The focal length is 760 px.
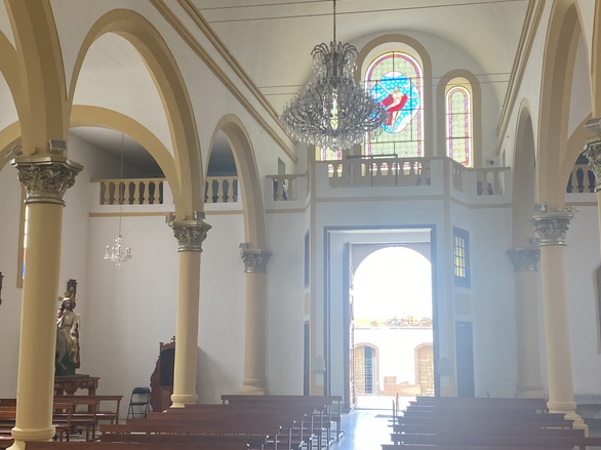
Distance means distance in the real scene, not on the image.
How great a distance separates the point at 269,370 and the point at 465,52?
1016cm

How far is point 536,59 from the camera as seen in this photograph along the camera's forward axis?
492 inches

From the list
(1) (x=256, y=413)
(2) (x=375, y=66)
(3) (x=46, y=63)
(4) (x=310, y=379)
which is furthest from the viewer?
(2) (x=375, y=66)

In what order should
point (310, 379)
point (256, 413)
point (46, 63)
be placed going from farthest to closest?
point (310, 379) → point (256, 413) → point (46, 63)

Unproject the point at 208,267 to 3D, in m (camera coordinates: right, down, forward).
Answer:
(-2.33, 1.07, 19.29)

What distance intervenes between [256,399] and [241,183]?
18.4ft

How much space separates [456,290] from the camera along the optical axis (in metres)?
17.6

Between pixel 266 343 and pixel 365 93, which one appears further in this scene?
pixel 266 343

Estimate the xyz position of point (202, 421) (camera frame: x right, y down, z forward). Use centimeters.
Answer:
(-127, 255, 981)

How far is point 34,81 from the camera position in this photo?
8.37 metres

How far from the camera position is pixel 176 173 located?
44.4 feet

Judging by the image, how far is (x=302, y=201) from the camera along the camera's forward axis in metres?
18.9

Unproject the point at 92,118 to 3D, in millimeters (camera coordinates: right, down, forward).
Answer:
(-3852, -1976, 14179)

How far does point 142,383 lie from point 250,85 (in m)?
8.13

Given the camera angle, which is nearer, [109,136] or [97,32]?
[97,32]

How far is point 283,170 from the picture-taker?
20632mm

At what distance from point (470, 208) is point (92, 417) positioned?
1021cm

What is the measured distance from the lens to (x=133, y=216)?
19.9 metres

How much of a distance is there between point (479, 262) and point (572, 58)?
26.9 ft

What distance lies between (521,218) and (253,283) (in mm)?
6334

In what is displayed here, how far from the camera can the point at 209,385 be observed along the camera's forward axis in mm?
18802

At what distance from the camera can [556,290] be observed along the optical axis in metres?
11.9

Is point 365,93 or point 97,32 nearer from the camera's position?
point 97,32
